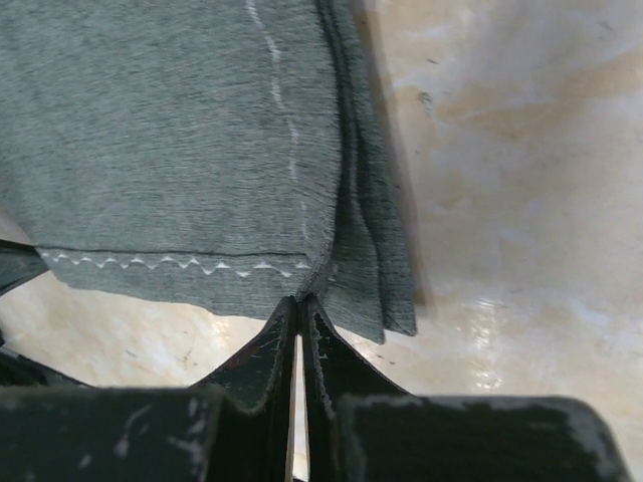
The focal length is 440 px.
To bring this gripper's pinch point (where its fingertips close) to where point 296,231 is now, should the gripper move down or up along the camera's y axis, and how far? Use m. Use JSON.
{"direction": "up", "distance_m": 0.025}

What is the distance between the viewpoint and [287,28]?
0.120 metres

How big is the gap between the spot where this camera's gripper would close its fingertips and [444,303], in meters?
0.049

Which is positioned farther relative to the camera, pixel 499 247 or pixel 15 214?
pixel 15 214

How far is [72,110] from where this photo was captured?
18.4cm

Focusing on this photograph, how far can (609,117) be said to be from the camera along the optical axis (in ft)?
0.326

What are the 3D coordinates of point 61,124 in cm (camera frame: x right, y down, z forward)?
(-11.8, -5.3, 19.3)

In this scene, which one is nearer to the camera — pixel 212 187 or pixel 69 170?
pixel 212 187

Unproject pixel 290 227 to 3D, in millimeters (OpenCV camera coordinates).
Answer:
(-11, -5, 155)

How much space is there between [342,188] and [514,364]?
85 millimetres

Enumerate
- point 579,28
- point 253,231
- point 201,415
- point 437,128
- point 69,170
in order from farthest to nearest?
point 69,170 > point 253,231 > point 437,128 > point 579,28 > point 201,415

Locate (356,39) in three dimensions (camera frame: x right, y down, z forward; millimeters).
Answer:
(9, -53, 115)

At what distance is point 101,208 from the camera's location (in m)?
0.209

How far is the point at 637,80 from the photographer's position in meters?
0.093

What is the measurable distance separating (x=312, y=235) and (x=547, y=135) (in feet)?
0.253

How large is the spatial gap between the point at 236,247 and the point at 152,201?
47 mm

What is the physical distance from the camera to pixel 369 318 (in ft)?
0.513

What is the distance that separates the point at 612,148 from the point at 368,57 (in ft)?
0.210

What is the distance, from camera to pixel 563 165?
0.359ft

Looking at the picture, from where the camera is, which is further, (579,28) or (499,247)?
(499,247)

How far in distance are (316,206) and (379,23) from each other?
58 mm

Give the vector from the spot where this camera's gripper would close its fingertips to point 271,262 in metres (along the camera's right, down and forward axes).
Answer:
(-0.012, -0.013, 0.018)

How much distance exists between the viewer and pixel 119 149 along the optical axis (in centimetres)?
18.2

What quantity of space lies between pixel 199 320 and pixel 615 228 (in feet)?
0.647

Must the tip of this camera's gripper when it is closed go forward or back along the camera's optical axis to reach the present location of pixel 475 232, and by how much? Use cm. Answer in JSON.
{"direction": "back", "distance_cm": 1.8}

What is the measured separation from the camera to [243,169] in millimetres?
154

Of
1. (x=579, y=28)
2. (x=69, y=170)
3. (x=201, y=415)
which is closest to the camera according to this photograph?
(x=201, y=415)
